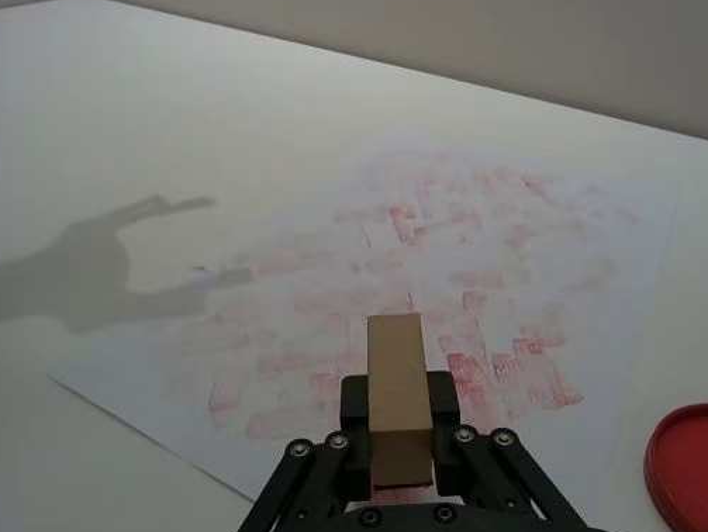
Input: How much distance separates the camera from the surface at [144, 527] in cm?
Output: 17.7 centimetres
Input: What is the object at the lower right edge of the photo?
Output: It is a round red object resembling a shallow dish or lid.
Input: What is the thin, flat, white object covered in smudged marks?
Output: It is a sheet of paper.
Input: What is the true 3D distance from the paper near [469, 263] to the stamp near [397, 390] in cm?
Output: 14.0 centimetres
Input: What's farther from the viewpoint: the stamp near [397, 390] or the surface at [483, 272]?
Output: the surface at [483, 272]
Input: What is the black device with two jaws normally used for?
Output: It is normally used for gripping and holding objects.
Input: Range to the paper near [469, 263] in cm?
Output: 28.6 centimetres
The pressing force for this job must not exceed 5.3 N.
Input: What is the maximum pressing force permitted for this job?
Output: The maximum permitted pressing force is 5.3 N.
